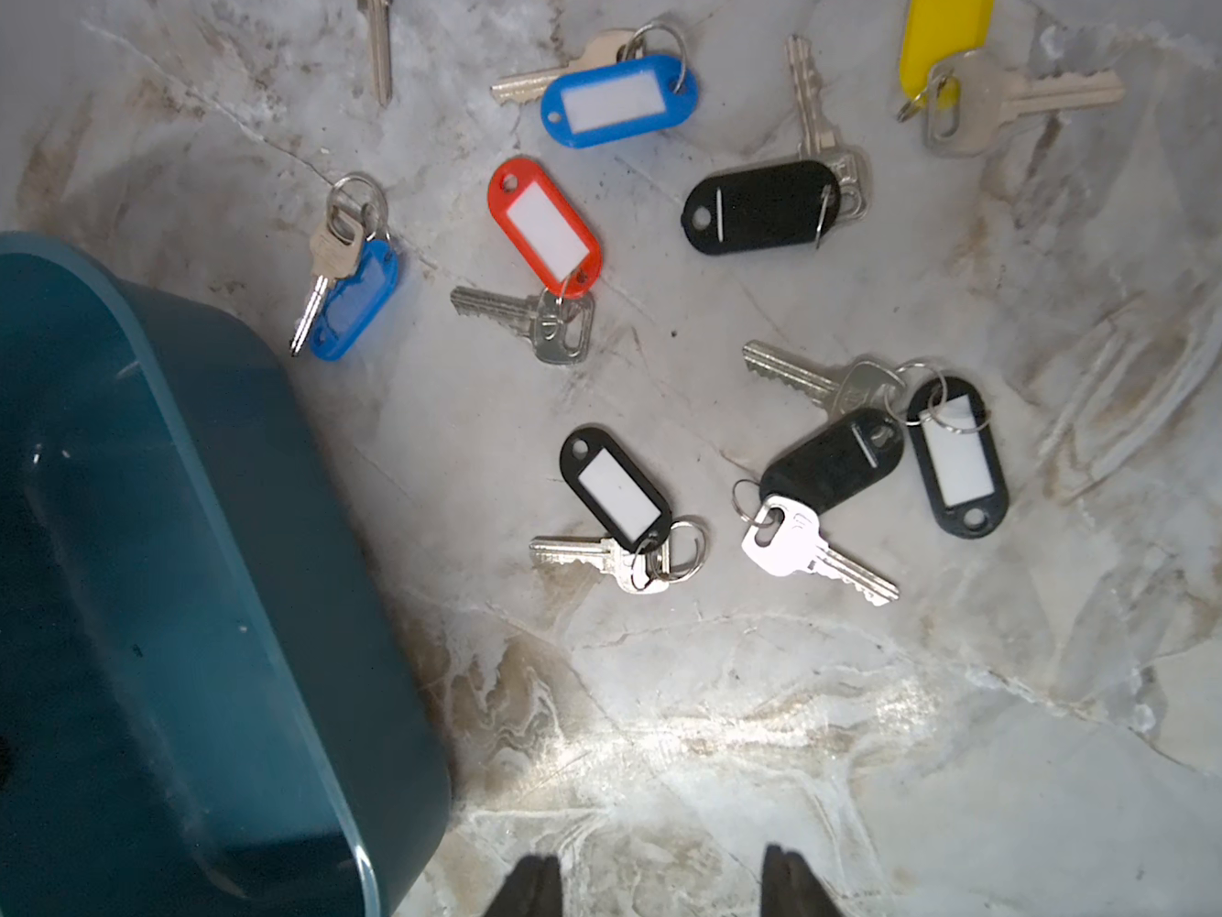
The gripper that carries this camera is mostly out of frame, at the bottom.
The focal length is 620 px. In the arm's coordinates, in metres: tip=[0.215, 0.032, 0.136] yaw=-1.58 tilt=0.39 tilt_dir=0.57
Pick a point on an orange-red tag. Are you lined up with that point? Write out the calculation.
Orange-red tag: at (532, 211)
Where the gripper would land: (748, 640)
Error right in the image ≈ -0.073 m
Error up in the image ≈ 0.134 m
Image right, in the arm's axes = (cos(yaw), sin(yaw)) = (cos(-1.58), sin(-1.58)) = (-0.009, -1.000)
Image up, in the arm's axes = (-sin(yaw), cos(yaw)) = (1.000, -0.009)
Move = error right * image right + error up * image up = -0.073 * (-0.009, -1.000) + 0.134 * (1.000, -0.009) = (0.135, 0.072) m
Target = tip + move = (0.215, 0.032) + (0.135, 0.072) = (0.350, 0.104) m
Length of the move = sqrt(0.135^2 + 0.072^2) = 0.153 m
Lined up (within 0.02 m)? 0.153 >= 0.02, so no
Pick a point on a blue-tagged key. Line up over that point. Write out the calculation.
Blue-tagged key: at (355, 299)
Where the gripper would land: (748, 640)
Error right in the image ≈ -0.142 m
Error up in the image ≈ 0.111 m
Image right, in the arm's axes = (cos(yaw), sin(yaw)) = (cos(-1.58), sin(-1.58)) = (-0.009, -1.000)
Image up, in the arm's axes = (-sin(yaw), cos(yaw)) = (1.000, -0.009)
Move = error right * image right + error up * image up = -0.142 * (-0.009, -1.000) + 0.111 * (1.000, -0.009) = (0.112, 0.141) m
Target = tip + move = (0.215, 0.032) + (0.112, 0.141) = (0.327, 0.173) m
Length of the move = sqrt(0.112^2 + 0.141^2) = 0.180 m
Lined up already (within 0.02 m)? 0.180 >= 0.02, so no
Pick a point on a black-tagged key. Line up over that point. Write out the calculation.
Black-tagged key: at (599, 471)
Where the gripper would land: (748, 640)
Error right in the image ≈ -0.052 m
Error up in the image ≈ 0.055 m
Image right, in the arm's axes = (cos(yaw), sin(yaw)) = (cos(-1.58), sin(-1.58)) = (-0.009, -1.000)
Image up, in the arm's axes = (-sin(yaw), cos(yaw)) = (1.000, -0.009)
Move = error right * image right + error up * image up = -0.052 * (-0.009, -1.000) + 0.055 * (1.000, -0.009) = (0.055, 0.052) m
Target = tip + move = (0.215, 0.032) + (0.055, 0.052) = (0.270, 0.084) m
Length of the move = sqrt(0.055^2 + 0.052^2) = 0.076 m
Lined up already (within 0.02 m)? 0.076 >= 0.02, so no
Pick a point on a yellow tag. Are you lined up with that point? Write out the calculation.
Yellow tag: at (942, 31)
Where the gripper would land: (748, 640)
Error right in the image ≈ 0.051 m
Error up in the image ≈ 0.171 m
Image right, in the arm's axes = (cos(yaw), sin(yaw)) = (cos(-1.58), sin(-1.58)) = (-0.009, -1.000)
Image up, in the arm's axes = (-sin(yaw), cos(yaw)) = (1.000, -0.009)
Move = error right * image right + error up * image up = 0.051 * (-0.009, -1.000) + 0.171 * (1.000, -0.009) = (0.171, -0.053) m
Target = tip + move = (0.215, 0.032) + (0.171, -0.053) = (0.386, -0.021) m
Length of the move = sqrt(0.171^2 + (-0.053)^2) = 0.179 m
Lined up (within 0.02 m)? 0.179 >= 0.02, so no
